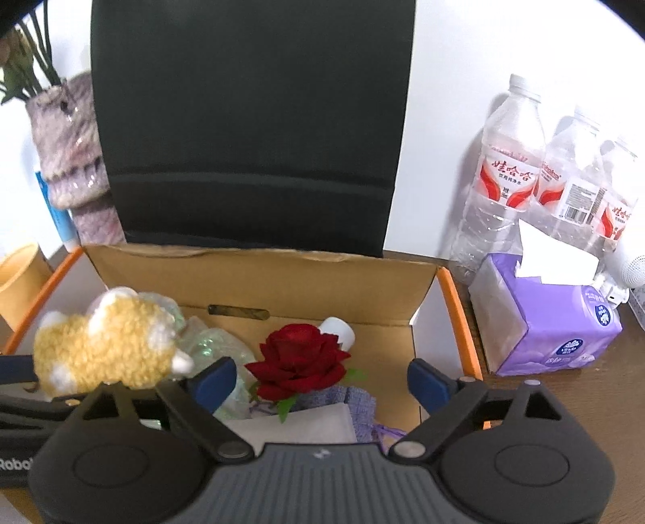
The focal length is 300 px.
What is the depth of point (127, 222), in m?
0.24
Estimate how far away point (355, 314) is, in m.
0.25
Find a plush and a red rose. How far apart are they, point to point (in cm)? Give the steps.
Plush: at (105, 351), depth ~ 12.2 cm
Red rose: at (302, 359), depth ~ 15.9 cm
Difference in the image plane ~ 10.1 cm
Depth difference = 15.9 - 12.2 = 3.7 cm
Total distance = sqrt(difference in the image plane**2 + depth difference**2) = sqrt(10.1**2 + 3.7**2) = 10.8 cm
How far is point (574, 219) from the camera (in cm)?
21.5
